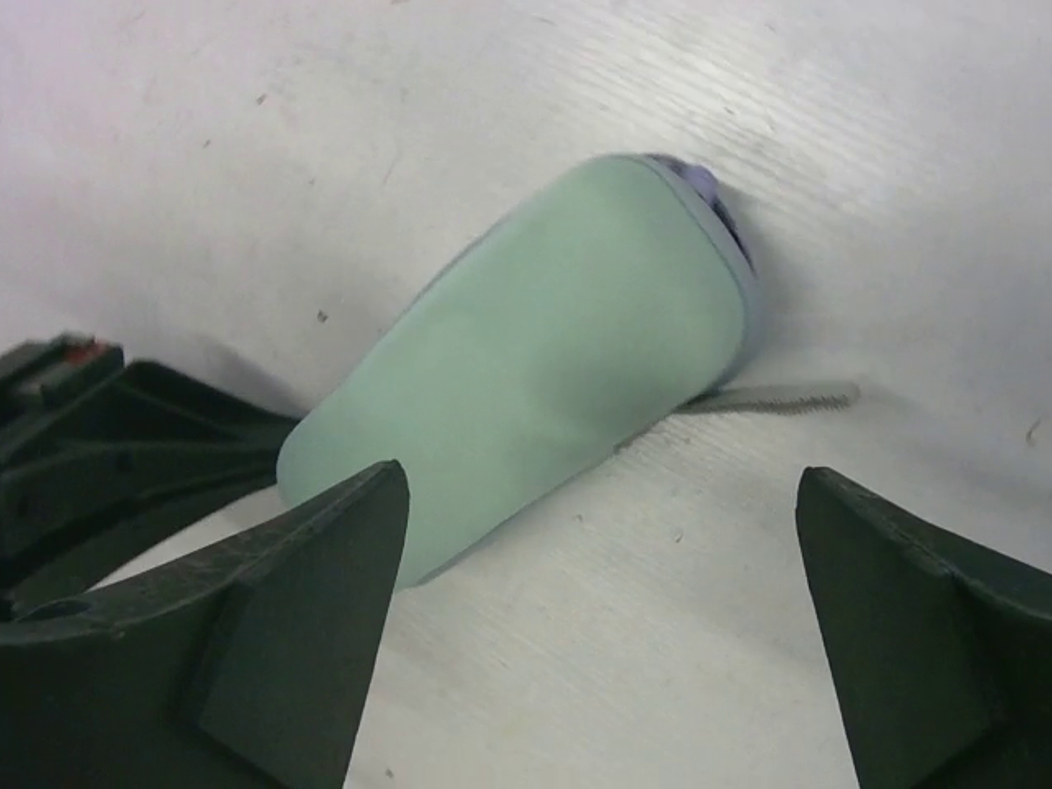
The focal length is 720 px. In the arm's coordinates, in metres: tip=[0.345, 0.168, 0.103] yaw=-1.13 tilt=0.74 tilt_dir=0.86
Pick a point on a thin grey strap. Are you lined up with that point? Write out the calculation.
Thin grey strap: at (768, 396)
Where the gripper would land if lowered straight down: (706, 391)
Gap right in the picture ≈ 0.021 m
Gap up in the picture ≈ 0.000 m
Picture right, in the arm's axes = (cos(yaw), sin(yaw)) = (cos(-1.13), sin(-1.13)) = (0.427, -0.904)
Picture up, in the arm's axes = (-sin(yaw), cos(yaw)) = (0.904, 0.427)
Move = gap right × picture right + gap up × picture up = 0.021 × (0.427, -0.904) + 0.000 × (0.904, 0.427) = (0.009, -0.019) m
Goal = tip + move = (0.345, 0.168) + (0.009, -0.019) = (0.354, 0.149) m
Distance to move = √(0.009² + (-0.019)²) = 0.021 m
Lined up (within 0.02 m)? 0.021 ≥ 0.02, so no
